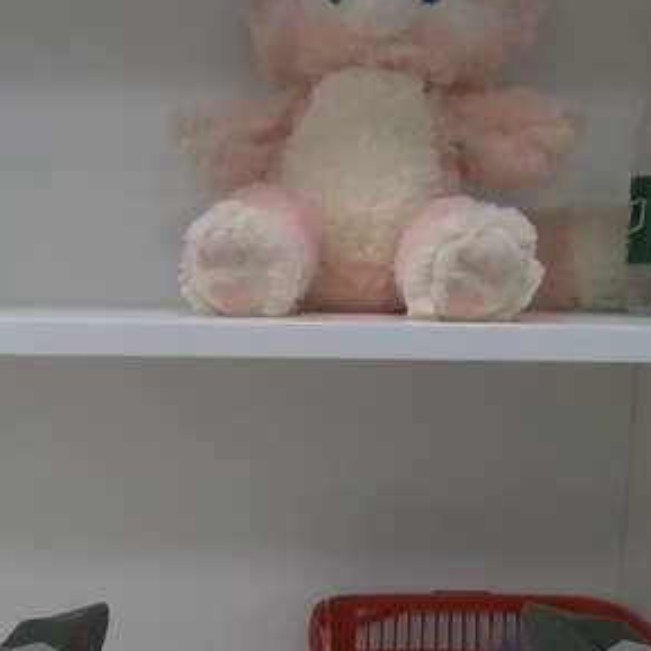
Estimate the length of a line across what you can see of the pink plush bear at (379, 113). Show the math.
Real size: about 21.1 cm
Endpoints: (224, 110), (569, 117)
Size in the image = sqrt((569 - 224)^2 + (117 - 110)^2) = 345 px
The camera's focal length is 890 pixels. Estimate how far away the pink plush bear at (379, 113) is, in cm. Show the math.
Distance from the camera = focal length * real size / size in the image = 890 * 21.1 / 345 = 54.4 cm
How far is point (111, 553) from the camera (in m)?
0.713
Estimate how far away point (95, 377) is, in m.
0.689
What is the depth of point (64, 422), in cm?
69.5
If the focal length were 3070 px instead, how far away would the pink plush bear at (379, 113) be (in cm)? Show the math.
Distance from the camera = focal length * real size / size in the image = 3070 * 21.1 / 345 = 187.8 cm
